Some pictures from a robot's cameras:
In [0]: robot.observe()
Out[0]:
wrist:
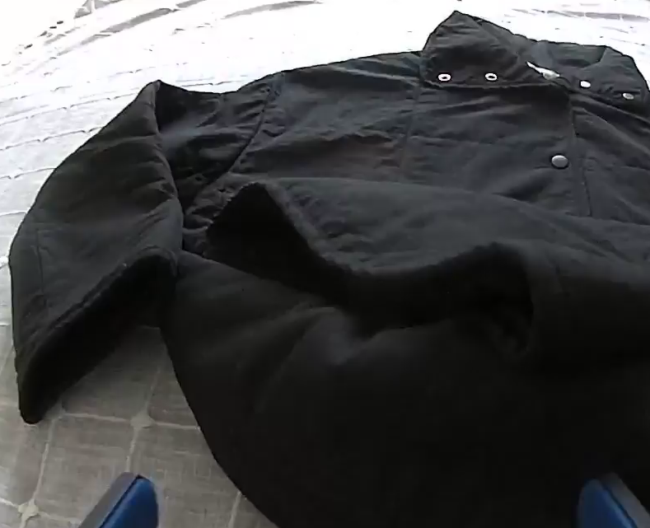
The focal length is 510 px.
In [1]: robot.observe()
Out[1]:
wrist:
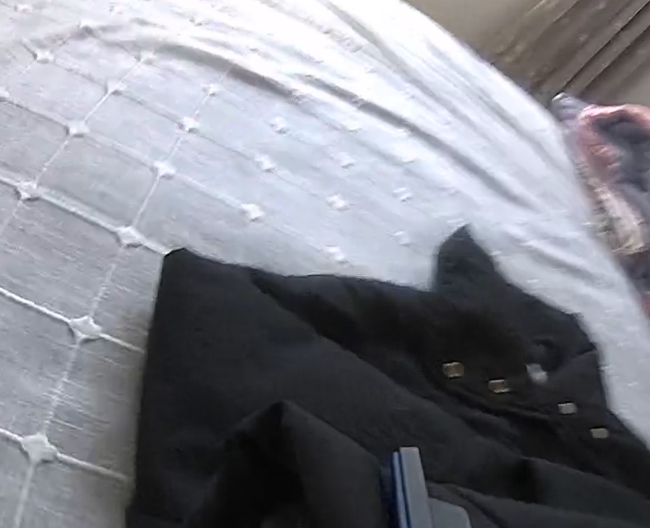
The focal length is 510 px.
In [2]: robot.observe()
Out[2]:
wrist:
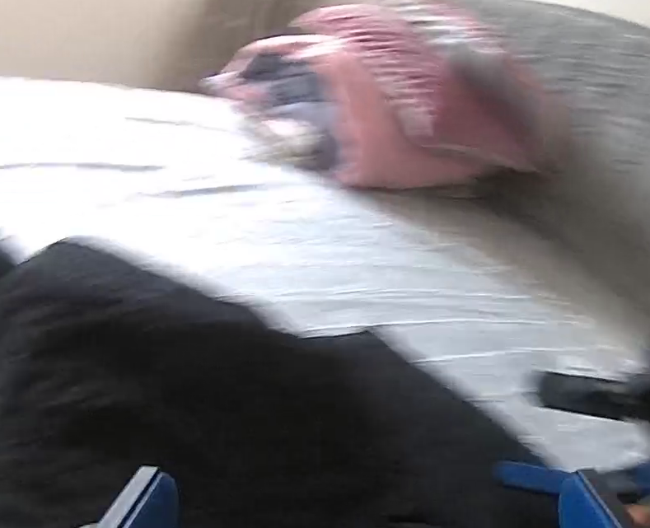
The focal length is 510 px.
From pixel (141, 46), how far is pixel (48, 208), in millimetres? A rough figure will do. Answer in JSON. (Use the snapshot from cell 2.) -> {"value_mm": 1990}
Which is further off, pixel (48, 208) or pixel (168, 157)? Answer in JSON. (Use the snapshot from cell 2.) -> {"value": "pixel (168, 157)"}
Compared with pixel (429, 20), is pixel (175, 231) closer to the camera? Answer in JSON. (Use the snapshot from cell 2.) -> {"value": true}
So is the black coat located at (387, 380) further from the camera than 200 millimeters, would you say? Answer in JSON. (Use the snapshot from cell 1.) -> {"value": true}
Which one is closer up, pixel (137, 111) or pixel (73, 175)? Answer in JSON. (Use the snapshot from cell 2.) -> {"value": "pixel (73, 175)"}
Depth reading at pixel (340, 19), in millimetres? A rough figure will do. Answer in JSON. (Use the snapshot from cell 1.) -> {"value_mm": 777}
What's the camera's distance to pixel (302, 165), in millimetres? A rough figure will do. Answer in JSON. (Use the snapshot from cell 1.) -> {"value_mm": 435}
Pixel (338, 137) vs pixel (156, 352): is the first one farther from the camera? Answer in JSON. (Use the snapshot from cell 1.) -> {"value": true}
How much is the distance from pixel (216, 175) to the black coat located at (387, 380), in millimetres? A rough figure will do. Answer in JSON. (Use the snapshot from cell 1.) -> {"value_mm": 196}
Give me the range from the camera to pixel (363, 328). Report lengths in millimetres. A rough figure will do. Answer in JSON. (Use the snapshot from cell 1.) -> {"value_mm": 309}
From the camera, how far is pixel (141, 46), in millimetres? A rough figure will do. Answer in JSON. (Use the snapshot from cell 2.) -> {"value_mm": 2202}
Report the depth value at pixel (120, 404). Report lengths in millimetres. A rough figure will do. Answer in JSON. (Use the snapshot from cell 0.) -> {"value_mm": 294}
